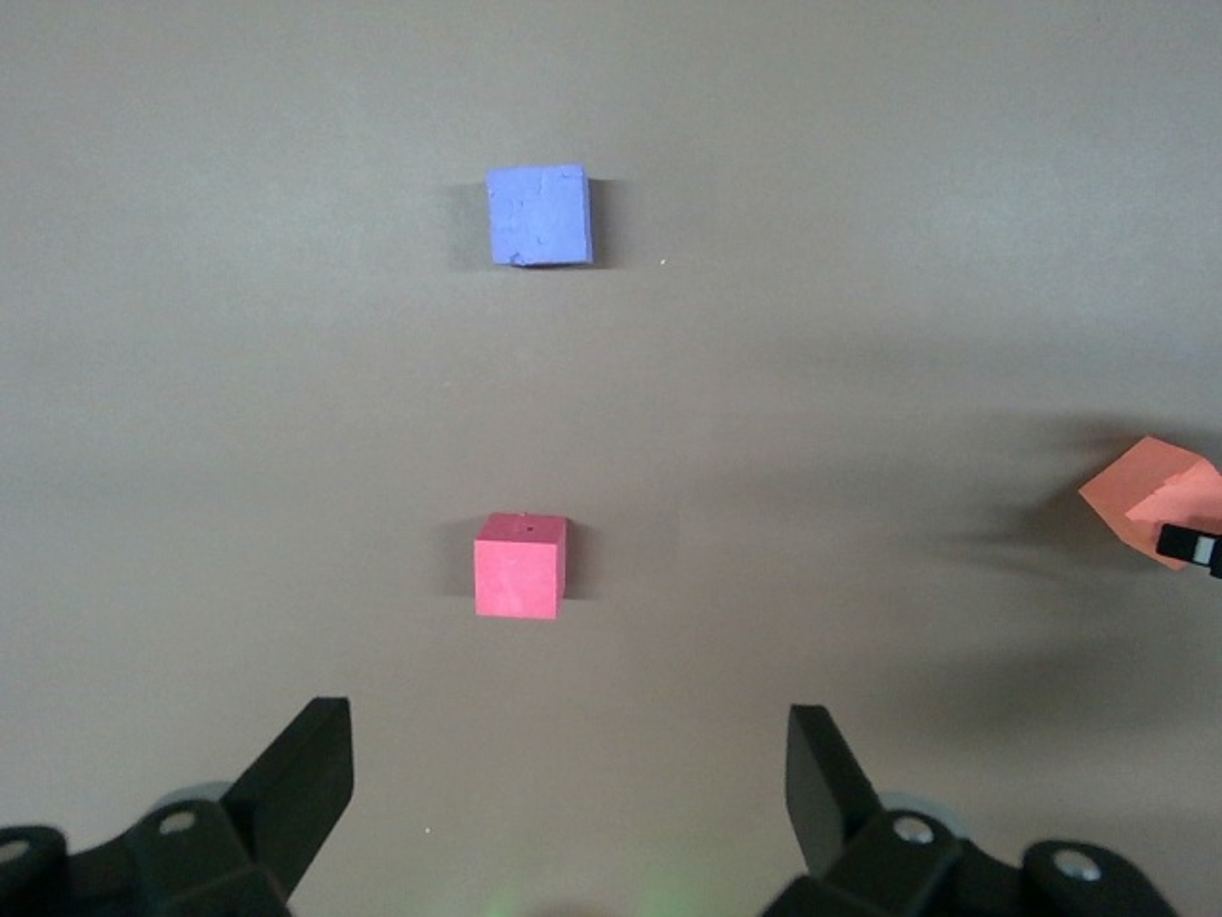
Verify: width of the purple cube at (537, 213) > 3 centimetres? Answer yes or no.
Yes
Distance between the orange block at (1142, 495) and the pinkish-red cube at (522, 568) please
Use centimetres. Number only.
43.1
